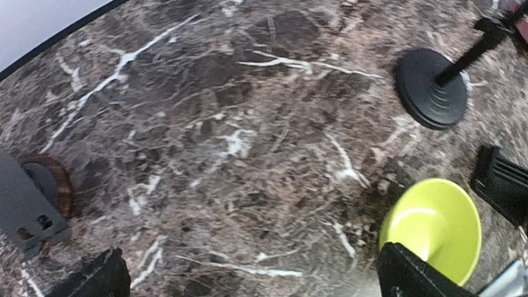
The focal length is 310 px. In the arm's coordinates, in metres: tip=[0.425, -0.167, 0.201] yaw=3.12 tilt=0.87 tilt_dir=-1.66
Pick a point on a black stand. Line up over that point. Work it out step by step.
Black stand: pixel (431, 90)
Where the gripper would land: (237, 253)
Gap right in the picture ≈ 0.232 m
Gap up in the picture ≈ 0.166 m
Picture right, in the arm's axes = (cos(yaw), sin(yaw)) = (cos(3.12), sin(3.12)) = (-1.000, 0.022)
Picture up, in the arm's axes = (-sin(yaw), cos(yaw)) = (-0.022, -1.000)
Move = gap right * picture right + gap up * picture up = 0.232 * (-1.000, 0.022) + 0.166 * (-0.022, -1.000) = (-0.236, -0.161) m
Goal = tip + move = (0.425, -0.167) + (-0.236, -0.161) = (0.189, -0.328) m
Distance to move = sqrt((-0.236)^2 + (-0.161)^2) = 0.286 m
Lined up before the move (within 0.02 m)? 0.286 >= 0.02, so no
